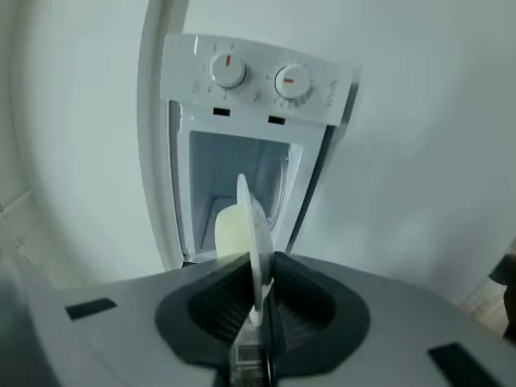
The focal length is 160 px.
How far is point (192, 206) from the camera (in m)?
0.284
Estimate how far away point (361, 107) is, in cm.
19.0
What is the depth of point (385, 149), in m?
0.153
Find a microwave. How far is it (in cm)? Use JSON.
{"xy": [243, 115], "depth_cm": 21.7}
